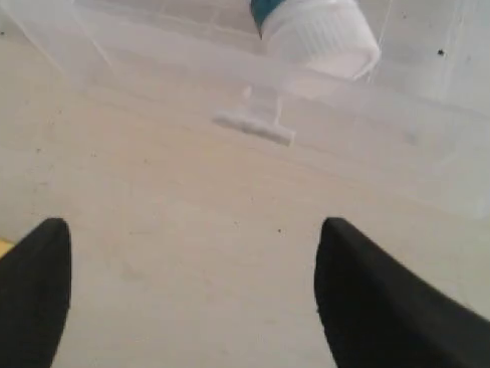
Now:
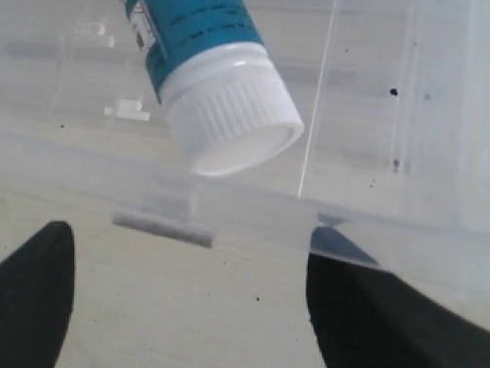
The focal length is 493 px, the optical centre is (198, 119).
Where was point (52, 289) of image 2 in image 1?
on the gripper
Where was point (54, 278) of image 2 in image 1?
on the gripper
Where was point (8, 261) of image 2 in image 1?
on the gripper
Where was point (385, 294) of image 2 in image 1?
on the gripper
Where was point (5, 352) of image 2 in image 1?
on the gripper
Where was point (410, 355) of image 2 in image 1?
on the gripper
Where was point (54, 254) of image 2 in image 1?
on the gripper
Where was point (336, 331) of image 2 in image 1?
on the gripper
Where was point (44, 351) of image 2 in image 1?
on the gripper
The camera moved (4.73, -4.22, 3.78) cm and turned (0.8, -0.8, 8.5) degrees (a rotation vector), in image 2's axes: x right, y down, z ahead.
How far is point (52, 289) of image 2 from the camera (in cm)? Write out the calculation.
Same point in image 1: it moves with the camera, so can't triangulate
Estimated depth ≈ 9.6 cm
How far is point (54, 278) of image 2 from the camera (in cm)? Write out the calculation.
Same point in image 1: it moves with the camera, so can't triangulate
Estimated depth ≈ 9.7 cm
